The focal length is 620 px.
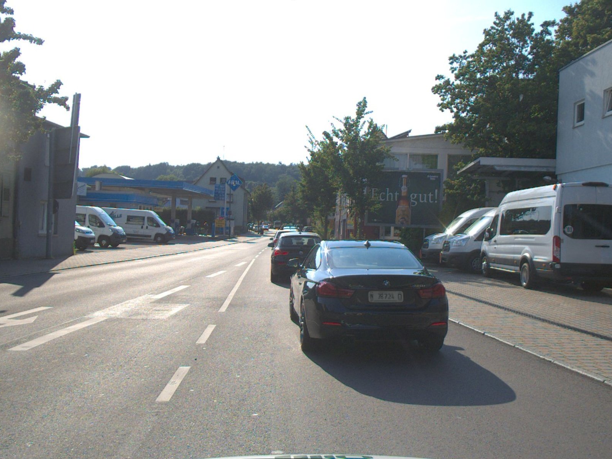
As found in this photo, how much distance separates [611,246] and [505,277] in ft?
15.5

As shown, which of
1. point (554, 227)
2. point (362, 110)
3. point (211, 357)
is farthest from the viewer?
point (362, 110)

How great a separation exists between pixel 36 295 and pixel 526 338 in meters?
10.6

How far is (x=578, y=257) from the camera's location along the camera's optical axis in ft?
50.6

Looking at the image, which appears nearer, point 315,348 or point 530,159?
point 315,348

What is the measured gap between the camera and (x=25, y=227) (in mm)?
24935

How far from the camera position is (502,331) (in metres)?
9.62

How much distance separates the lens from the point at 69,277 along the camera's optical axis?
19128mm

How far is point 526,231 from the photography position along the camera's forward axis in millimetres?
17454

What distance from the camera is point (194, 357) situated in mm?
7430

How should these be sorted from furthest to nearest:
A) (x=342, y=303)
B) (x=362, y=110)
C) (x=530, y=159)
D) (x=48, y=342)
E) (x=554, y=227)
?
(x=362, y=110), (x=530, y=159), (x=554, y=227), (x=48, y=342), (x=342, y=303)

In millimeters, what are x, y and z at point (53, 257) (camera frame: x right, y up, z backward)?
(-10615, -1149, -25699)

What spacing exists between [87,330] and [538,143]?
2420 cm

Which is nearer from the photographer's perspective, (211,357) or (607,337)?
(211,357)

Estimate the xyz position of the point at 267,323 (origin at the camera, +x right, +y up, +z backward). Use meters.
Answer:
(-0.62, -1.48, -10.14)

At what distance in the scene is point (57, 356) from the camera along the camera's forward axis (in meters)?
7.45

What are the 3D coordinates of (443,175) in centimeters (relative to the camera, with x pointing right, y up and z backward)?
(824, 308, -3718)

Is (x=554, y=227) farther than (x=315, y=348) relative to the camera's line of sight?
Yes

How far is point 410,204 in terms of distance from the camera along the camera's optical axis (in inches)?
1230

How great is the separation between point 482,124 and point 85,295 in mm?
21332

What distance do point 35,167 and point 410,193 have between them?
17496 mm

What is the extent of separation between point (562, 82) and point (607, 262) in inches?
567

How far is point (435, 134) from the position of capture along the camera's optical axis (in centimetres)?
3687
